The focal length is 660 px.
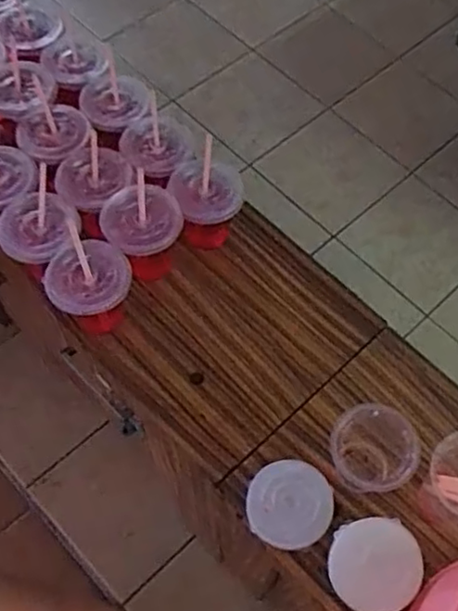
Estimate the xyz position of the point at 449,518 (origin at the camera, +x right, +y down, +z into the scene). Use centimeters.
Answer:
(23.7, 23.0, 68.7)

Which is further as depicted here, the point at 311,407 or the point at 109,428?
the point at 109,428

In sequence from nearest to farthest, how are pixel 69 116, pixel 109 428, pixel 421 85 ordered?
1. pixel 69 116
2. pixel 109 428
3. pixel 421 85

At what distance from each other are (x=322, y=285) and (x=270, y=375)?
0.146 m

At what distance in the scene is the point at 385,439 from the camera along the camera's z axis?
2.320ft

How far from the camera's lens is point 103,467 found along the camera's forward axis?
1.289 meters

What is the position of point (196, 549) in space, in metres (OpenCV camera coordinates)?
(-0.060, 0.448, 1.196)

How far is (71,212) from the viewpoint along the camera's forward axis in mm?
776

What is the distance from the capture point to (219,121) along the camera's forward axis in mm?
1678

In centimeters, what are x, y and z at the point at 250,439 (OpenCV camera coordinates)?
(2.5, 15.4, 74.6)

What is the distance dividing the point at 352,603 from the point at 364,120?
4.374 ft

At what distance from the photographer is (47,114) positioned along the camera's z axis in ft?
2.731

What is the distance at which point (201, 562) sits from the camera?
1.187 metres

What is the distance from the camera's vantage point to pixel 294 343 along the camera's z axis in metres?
0.804

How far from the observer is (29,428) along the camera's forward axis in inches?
53.46

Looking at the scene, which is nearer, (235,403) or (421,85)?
(235,403)

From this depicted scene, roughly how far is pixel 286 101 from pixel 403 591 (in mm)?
1367

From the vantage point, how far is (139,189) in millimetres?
757

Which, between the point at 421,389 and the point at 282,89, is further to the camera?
the point at 282,89

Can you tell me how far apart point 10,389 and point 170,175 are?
0.755 metres

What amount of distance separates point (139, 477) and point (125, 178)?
26.60 inches

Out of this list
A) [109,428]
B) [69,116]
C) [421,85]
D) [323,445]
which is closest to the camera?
[323,445]

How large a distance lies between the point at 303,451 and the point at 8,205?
1.427ft
